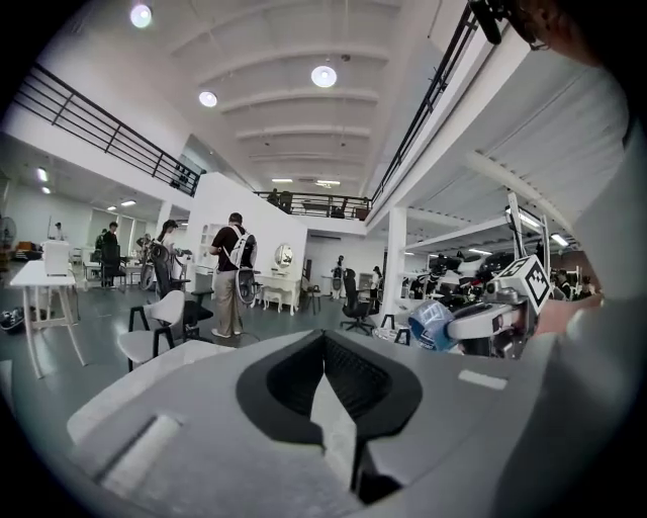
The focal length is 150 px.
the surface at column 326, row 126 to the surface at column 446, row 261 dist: 6.35 m
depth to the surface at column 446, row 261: 1.55 m
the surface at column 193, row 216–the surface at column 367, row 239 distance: 5.99 m
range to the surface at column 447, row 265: 1.52 m
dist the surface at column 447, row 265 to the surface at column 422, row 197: 1.82 m
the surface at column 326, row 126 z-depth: 4.97 m
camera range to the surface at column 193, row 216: 3.97 m
